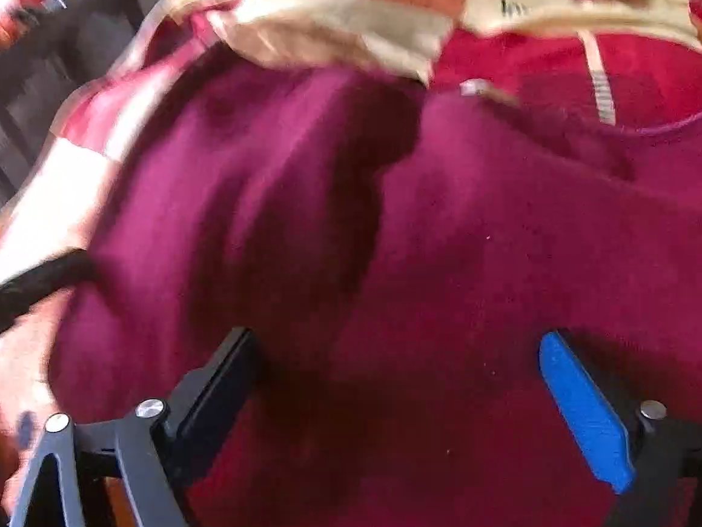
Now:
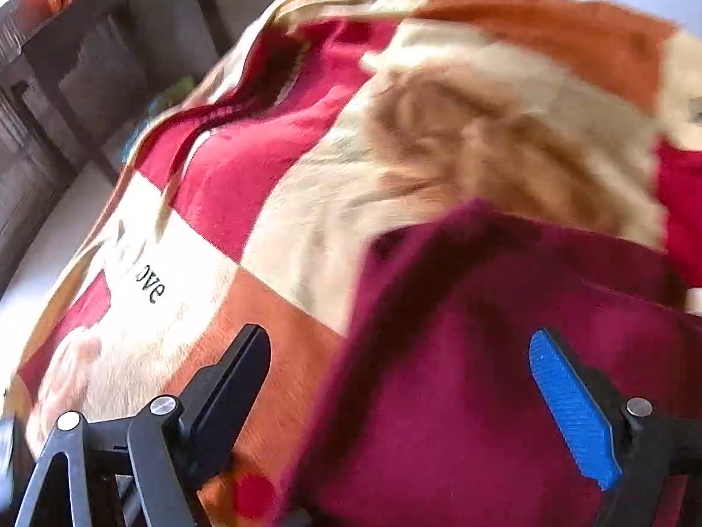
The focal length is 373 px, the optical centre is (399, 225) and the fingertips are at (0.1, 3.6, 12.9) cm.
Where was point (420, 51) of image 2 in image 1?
[258, 6]
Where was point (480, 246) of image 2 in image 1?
[220, 65]
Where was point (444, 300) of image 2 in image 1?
[191, 101]
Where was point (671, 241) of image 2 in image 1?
[439, 78]
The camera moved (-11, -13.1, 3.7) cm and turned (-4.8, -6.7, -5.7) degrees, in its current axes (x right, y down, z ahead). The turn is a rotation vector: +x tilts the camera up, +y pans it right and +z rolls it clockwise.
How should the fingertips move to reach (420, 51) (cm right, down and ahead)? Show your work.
In image 1: (258, 6)
Lens distortion: too large to triangulate
Depth ≈ 28.8 cm
Right of the camera ≈ 1.7 cm
Down from the camera ≈ -14.6 cm
From the fingertips = (right, down, depth) - fingertips = (1.7, -14.6, 28.8) - (0.1, 3.6, 12.9) = (1.6, -18.2, 15.9) cm
Between the fingers? no
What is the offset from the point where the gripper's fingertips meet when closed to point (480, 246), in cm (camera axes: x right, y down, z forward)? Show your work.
In image 1: (220, 65)
Lens distortion: too large to triangulate
Depth ≈ 15.9 cm
Right of the camera = (x - centre x) × depth / focal length = (480 - 399) × 15.9 / 373 = 3.5 cm
Down from the camera = (y - centre y) × depth / focal length = (246 - 225) × 15.9 / 373 = 0.9 cm
From the fingertips = (right, down, depth) - fingertips = (3.5, 0.9, 15.9) - (0.1, 3.6, 12.9) = (3.4, -2.7, 3.0) cm
Between the fingers? no
